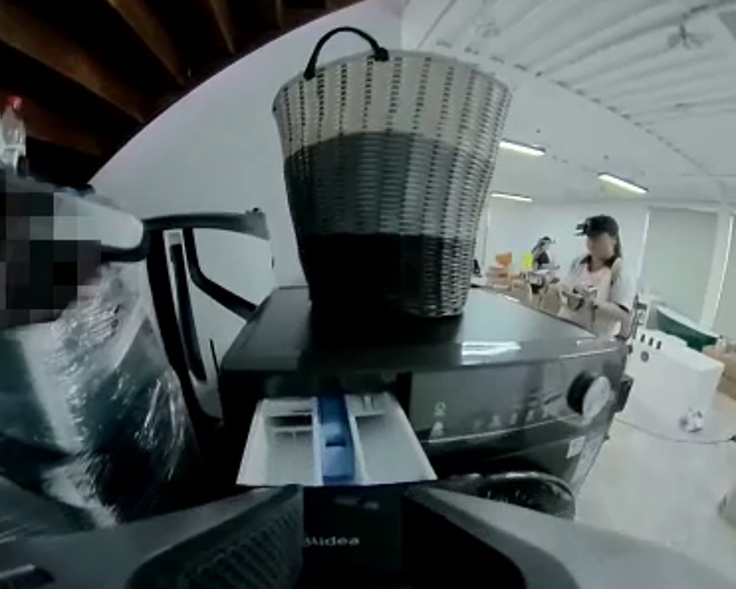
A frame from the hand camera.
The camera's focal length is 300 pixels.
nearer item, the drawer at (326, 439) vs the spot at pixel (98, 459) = drawer at (326, 439)
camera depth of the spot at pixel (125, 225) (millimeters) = 153
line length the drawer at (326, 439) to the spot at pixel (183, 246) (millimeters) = 1008
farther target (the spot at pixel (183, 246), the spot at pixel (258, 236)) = spot at pixel (258, 236)
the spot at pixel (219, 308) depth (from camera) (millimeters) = 1079
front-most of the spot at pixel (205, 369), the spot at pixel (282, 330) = spot at pixel (282, 330)
